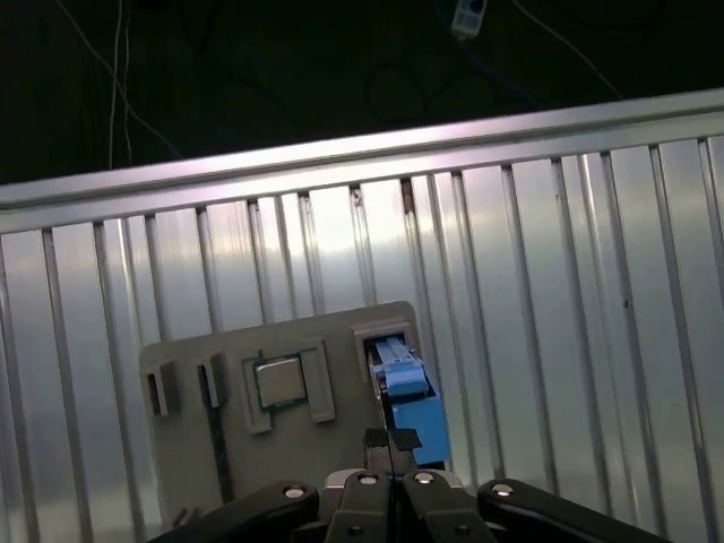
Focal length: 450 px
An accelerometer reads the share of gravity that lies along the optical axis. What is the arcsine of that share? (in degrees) 87
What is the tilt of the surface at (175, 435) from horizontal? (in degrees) 3
